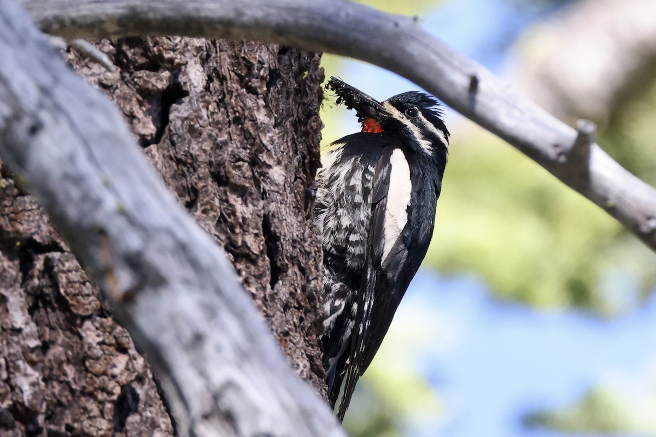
How wide should I open the fingers to get around the woodpecker located at (375, 221) in cm?
In reality, the woodpecker located at (375, 221) is 5.8 centimeters wide.
Report the depth value at the woodpecker located at (375, 221). I need it in cm.
The camera is separated from the woodpecker located at (375, 221) by 55.4 centimeters.
